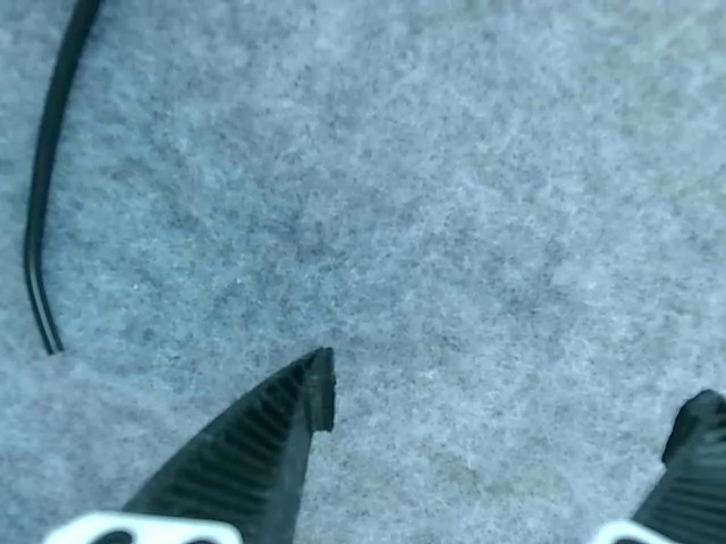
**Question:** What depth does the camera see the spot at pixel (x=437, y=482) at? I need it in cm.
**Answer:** About 13.5 cm from the camera.

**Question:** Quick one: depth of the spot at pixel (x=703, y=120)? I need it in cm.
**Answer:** 13.0 cm or so.

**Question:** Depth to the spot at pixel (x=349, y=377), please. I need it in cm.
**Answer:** Estimated at 13.0 cm.

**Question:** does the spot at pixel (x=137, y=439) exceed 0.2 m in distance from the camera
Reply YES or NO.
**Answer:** NO.

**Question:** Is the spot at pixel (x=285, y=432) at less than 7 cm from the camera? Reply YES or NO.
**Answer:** NO.

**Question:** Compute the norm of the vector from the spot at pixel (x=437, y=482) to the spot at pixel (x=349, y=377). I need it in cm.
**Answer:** That's roughly 3.6 cm.

